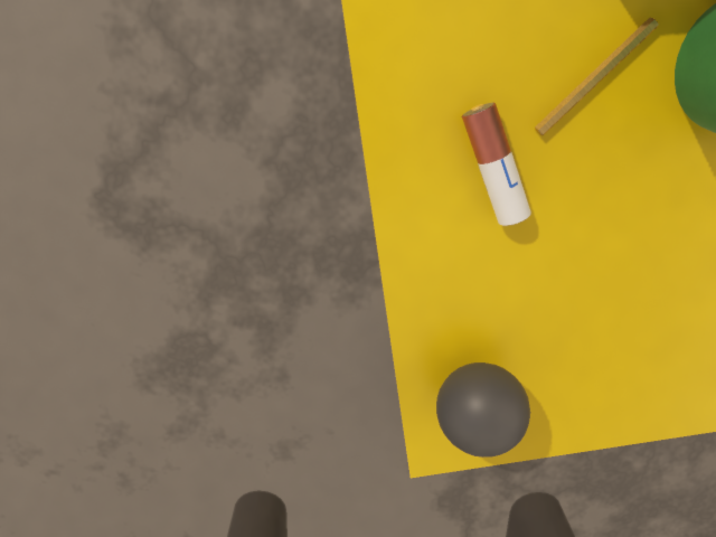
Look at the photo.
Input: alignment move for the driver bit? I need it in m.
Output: Slide 0.092 m to the right and 0.069 m up.
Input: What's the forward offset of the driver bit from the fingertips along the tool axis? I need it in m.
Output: Roughly 0.162 m ahead of the tips.
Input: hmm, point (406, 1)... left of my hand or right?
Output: Hmm, right.
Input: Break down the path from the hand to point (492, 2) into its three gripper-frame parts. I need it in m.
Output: Looks like 0.048 m to the right, 0.096 m up and 0.166 m forward.
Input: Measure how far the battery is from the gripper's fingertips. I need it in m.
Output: It's 0.163 m.
